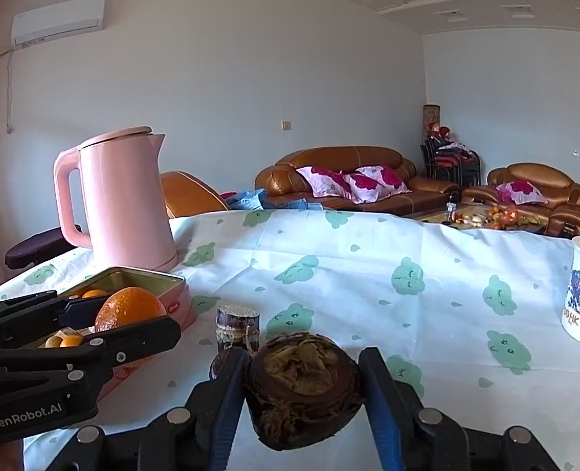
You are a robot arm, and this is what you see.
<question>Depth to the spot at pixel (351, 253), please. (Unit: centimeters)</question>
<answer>42.5</answer>
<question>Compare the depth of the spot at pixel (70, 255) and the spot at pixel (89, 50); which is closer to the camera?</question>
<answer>spot at pixel (70, 255)</answer>
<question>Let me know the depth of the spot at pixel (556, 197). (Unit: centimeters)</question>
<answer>245.8</answer>
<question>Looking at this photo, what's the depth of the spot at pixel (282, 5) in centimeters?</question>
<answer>264.7</answer>
